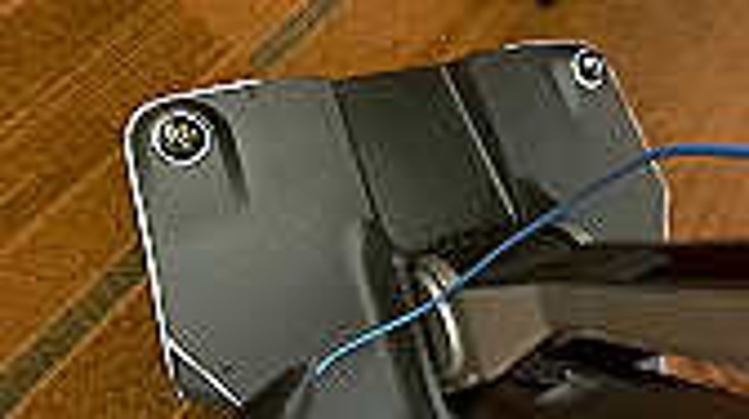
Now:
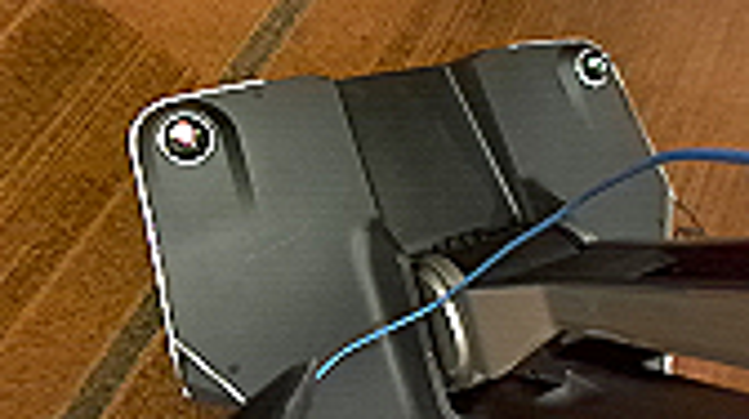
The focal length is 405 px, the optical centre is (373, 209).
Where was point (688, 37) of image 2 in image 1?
[708, 101]
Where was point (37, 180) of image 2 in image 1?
[54, 114]
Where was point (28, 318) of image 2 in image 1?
[16, 245]
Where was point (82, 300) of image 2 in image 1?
[72, 238]
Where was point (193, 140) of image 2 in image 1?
moved
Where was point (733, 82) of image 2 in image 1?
out of view
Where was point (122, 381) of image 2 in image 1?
[94, 325]
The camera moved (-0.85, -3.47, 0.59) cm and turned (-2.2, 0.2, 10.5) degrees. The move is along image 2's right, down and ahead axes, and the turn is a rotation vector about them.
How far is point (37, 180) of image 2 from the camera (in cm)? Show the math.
Same point in image 1: (54, 114)
Lens distortion: small
With the camera's turn undone = (54, 114) rotated by (2.2, -0.2, -10.5) degrees = (36, 158)
Shift in y = 158 - 180 = -22 px
Pixels from centre = 158 - 209 = -51 px
Depth = (focal length * move down - pixels from centre * move ahead) / shift = (405 * (-3.47) - (-51) * 0.59) / (-22) = (-1405.35 - (-30.09)) / (-22) = -1375.26 / (-22) = 62.5 cm
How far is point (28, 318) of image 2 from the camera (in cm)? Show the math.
Same point in image 1: (16, 245)
Lens distortion: small
With the camera's turn undone = (16, 245) rotated by (2.2, -0.2, -10.5) degrees = (27, 294)
Shift in y = 294 - 318 = -24 px
Pixels from centre = 294 - 209 = 85 px
Depth = (focal length * move down - pixels from centre * move ahead) / shift = (405 * (-3.47) - 85 * 0.59) / (-24) = (-1405.35 - 50.15) / (-24) = -1455.5 / (-24) = 60.6 cm
